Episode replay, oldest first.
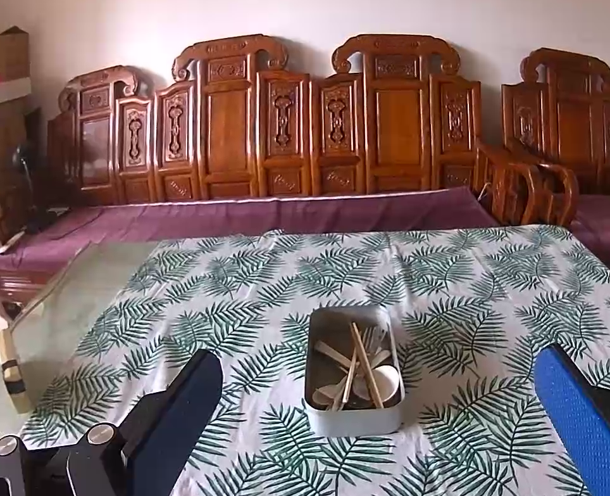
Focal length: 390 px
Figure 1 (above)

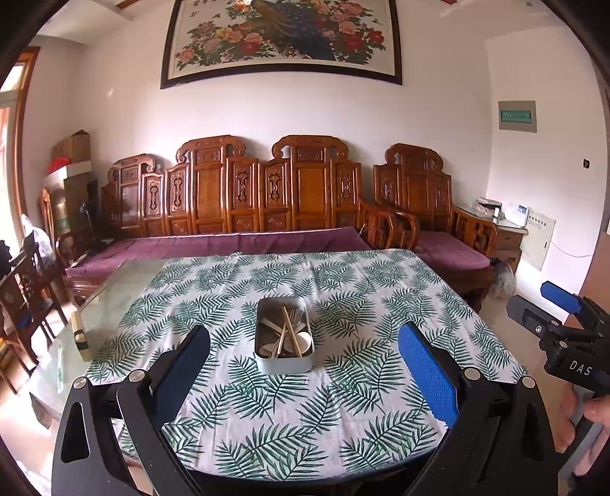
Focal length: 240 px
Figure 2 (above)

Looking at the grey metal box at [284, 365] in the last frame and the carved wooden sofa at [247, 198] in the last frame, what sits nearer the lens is the grey metal box.
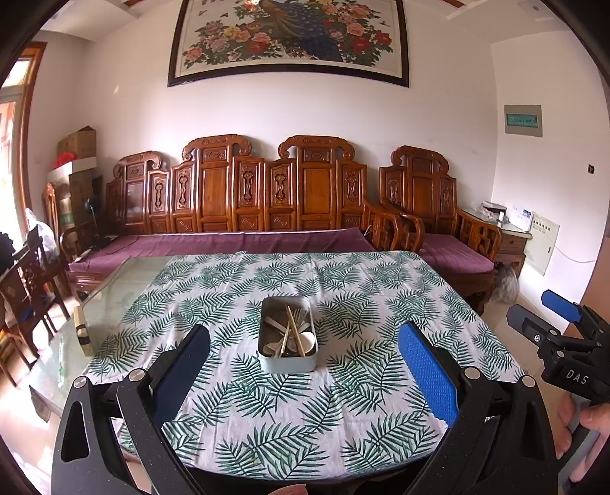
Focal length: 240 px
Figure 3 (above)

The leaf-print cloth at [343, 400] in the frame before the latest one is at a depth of 0.38 m.
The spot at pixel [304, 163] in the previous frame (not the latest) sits 1.49 m from the camera.
